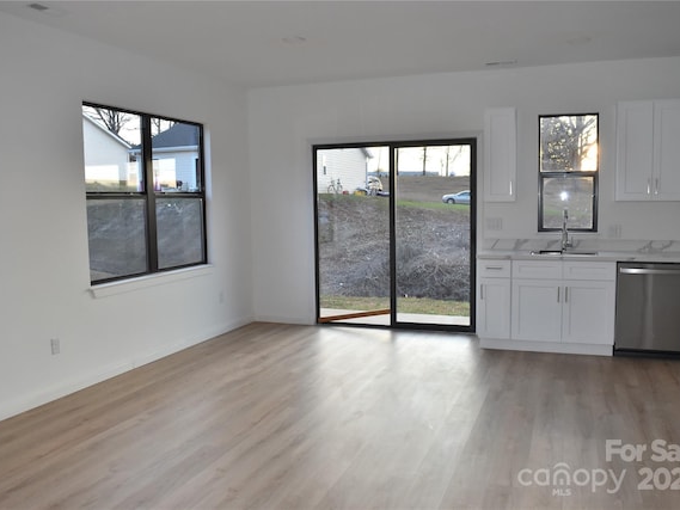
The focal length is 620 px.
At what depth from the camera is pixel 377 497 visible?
2905mm

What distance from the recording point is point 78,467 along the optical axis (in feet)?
10.9

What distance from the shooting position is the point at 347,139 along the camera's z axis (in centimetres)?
666

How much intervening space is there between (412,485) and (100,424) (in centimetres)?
210

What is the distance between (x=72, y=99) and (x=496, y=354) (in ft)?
13.5

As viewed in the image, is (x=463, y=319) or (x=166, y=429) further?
(x=463, y=319)

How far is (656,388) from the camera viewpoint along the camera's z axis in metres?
4.51

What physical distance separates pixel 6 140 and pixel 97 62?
1094 millimetres

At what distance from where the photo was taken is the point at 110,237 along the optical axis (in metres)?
5.09

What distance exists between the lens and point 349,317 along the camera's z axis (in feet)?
22.7

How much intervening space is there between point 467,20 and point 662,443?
3.00m

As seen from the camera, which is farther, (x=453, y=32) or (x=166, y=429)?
(x=453, y=32)

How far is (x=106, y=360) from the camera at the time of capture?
195 inches

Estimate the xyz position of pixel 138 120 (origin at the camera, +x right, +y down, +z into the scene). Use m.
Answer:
(-1.75, -1.17, 5.38)

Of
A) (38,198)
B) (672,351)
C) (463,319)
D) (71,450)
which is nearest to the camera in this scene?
(71,450)

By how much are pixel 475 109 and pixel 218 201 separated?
2.80 m

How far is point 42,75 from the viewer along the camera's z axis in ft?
14.3

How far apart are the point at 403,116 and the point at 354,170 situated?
2.59ft

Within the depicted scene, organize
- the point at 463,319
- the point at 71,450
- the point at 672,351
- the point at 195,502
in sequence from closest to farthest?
the point at 195,502
the point at 71,450
the point at 672,351
the point at 463,319

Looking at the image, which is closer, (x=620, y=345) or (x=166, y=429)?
(x=166, y=429)

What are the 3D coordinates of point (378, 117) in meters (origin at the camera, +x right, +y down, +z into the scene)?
(0.40, -1.45, 6.51)

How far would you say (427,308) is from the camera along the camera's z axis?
6.54 meters

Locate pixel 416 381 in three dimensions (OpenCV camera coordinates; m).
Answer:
(0.59, 0.97, 4.74)
